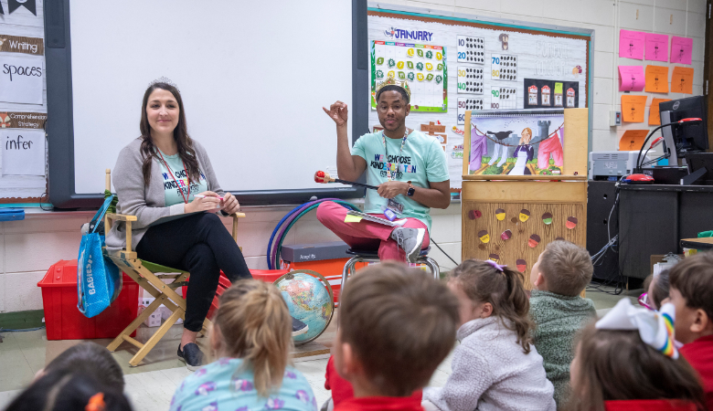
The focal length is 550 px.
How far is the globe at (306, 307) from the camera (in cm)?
252.1
